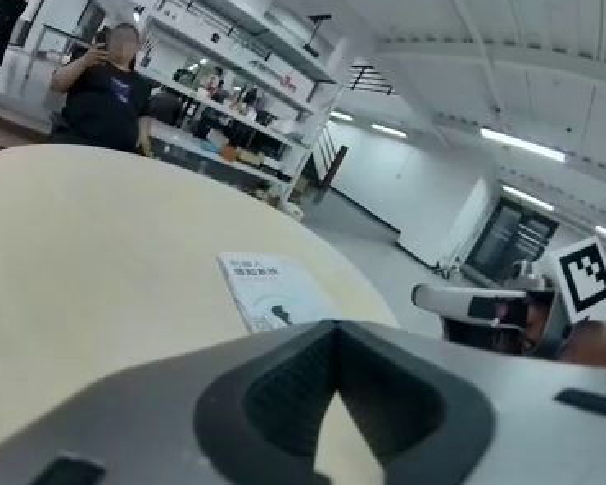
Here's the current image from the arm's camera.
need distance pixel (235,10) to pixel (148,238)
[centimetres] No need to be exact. ~230 cm
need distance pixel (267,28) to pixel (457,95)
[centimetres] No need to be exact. ~292 cm
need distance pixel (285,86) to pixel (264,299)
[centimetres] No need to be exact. ~233 cm
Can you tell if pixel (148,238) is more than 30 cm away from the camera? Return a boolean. True
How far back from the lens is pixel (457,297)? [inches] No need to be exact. ~8 in
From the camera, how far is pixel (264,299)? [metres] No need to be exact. ~0.42 m
